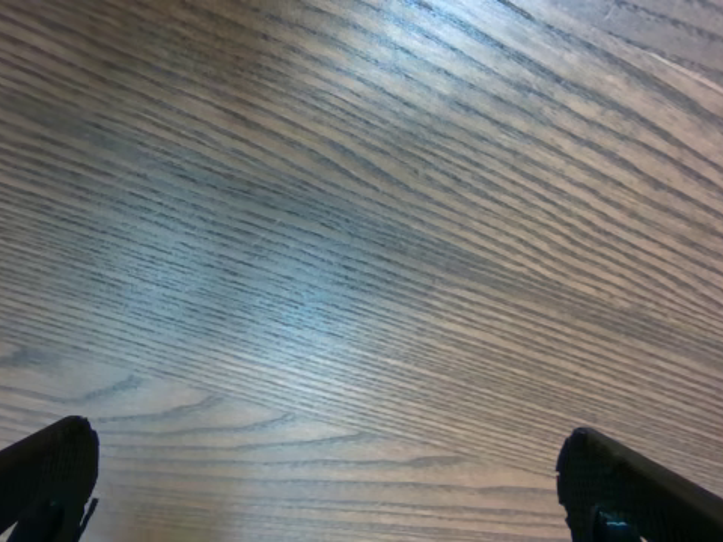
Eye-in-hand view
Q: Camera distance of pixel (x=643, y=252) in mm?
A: 171 mm or so.
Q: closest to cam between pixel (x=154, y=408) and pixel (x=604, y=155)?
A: I'd say pixel (x=604, y=155).
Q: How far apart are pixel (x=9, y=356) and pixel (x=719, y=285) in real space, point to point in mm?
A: It's about 257 mm.
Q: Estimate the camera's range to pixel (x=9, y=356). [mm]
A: Maybe 168 mm.
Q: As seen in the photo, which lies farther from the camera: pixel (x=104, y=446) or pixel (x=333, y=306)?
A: Pixel (x=104, y=446) is the farther one.
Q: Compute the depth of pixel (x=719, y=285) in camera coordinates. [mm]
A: That's 182 mm.
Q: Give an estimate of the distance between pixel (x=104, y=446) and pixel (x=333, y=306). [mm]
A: They're about 117 mm apart.
